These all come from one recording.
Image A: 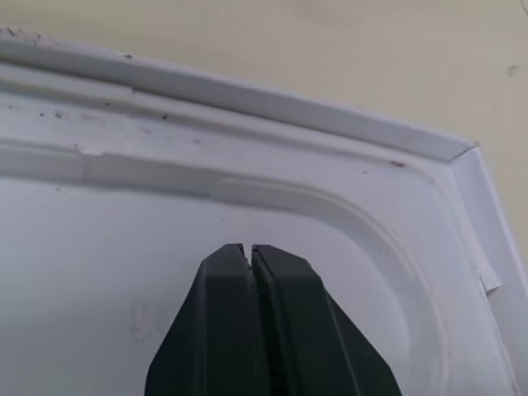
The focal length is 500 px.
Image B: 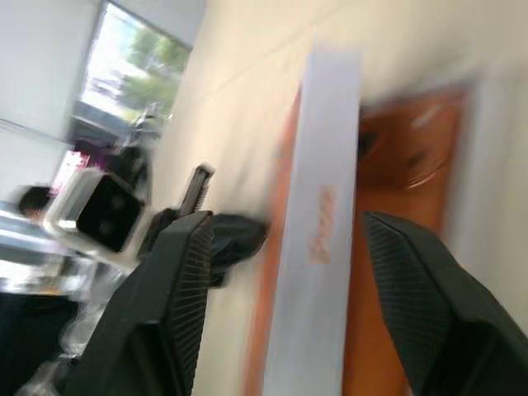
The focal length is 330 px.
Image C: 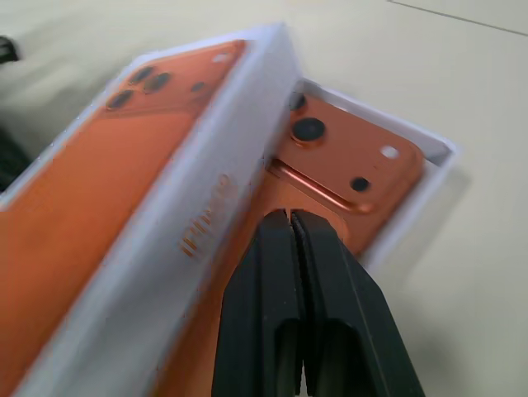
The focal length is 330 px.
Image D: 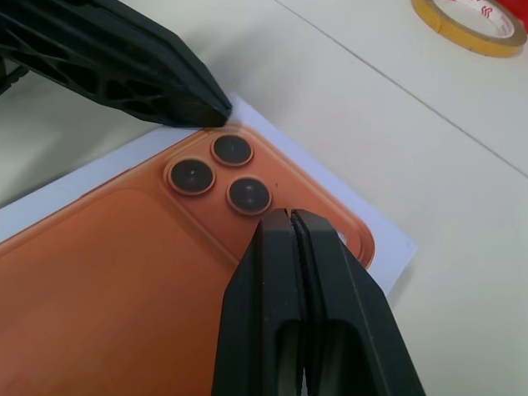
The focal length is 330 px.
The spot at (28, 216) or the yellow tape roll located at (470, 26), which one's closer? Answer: spot at (28, 216)
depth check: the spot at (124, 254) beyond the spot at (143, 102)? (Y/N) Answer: N
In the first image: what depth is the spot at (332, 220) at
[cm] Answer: 12.4
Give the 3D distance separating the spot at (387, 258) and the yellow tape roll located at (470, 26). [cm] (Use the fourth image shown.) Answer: 28.7
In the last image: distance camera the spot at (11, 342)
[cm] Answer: 7.9
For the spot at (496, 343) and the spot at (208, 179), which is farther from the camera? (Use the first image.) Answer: spot at (496, 343)
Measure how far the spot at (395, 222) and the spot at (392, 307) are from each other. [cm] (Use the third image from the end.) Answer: 2.1
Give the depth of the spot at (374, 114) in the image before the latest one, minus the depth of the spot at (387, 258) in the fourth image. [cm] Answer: 3.8
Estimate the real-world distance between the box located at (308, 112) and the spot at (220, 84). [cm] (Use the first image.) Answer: 2.5
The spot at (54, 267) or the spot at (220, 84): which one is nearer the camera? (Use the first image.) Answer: spot at (54, 267)
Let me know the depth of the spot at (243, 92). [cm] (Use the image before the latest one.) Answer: 12.1
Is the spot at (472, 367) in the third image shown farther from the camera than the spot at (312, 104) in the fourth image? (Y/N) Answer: N
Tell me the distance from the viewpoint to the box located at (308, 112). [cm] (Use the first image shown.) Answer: 12.5
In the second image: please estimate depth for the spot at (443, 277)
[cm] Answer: 6.3
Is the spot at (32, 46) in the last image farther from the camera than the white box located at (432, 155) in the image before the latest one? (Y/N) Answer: N
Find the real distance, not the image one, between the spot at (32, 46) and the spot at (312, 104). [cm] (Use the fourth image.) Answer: 13.2
